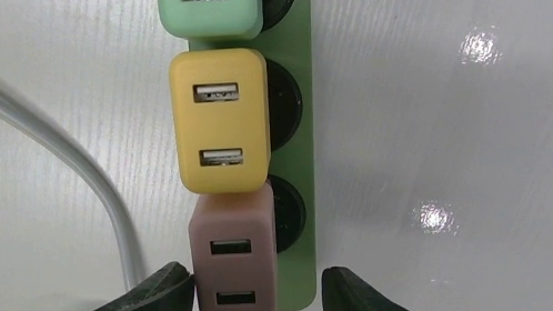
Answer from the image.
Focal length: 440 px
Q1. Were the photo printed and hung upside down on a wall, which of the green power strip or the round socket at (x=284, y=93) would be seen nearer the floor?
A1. The green power strip

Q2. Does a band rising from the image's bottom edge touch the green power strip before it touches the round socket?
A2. No

